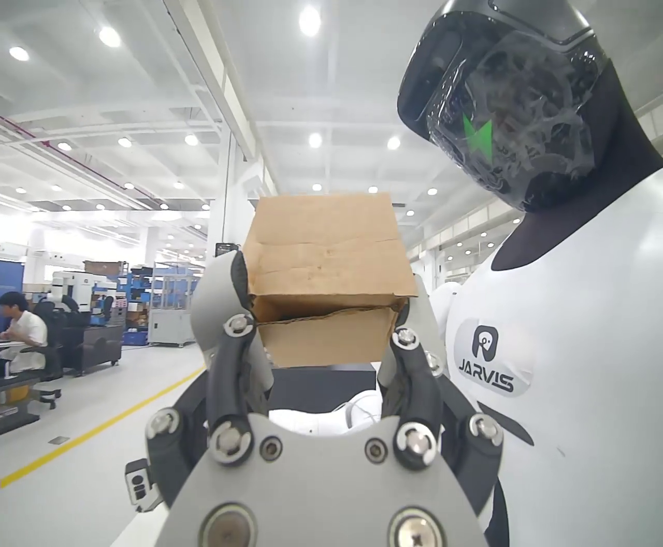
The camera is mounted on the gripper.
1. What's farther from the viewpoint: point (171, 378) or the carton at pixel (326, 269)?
Point (171, 378) is more distant.
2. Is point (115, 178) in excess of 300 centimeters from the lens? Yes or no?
Yes
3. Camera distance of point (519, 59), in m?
About 0.181 meters from the camera.
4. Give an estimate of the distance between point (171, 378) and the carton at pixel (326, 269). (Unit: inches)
Around 173.5 inches, point to point.
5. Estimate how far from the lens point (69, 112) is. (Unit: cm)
Maybe 474.7 centimeters.
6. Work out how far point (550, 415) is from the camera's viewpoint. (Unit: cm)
Approximately 15.8 centimeters.
